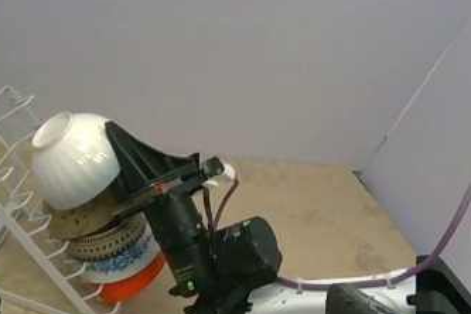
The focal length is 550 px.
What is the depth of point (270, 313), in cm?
58.9
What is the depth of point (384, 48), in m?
1.10
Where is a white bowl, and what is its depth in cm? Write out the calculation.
Pixel: (74, 159)
Edges: (60, 113), (83, 202)
Size in pixels = sqrt((83 - 60)^2 + (202 - 113)^2) = 92 px
Real size: about 10.0 cm
Depth = focal length * real size / size in pixels = 550 * 10.0 / 92 = 59.8 cm
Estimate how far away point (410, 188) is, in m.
1.22
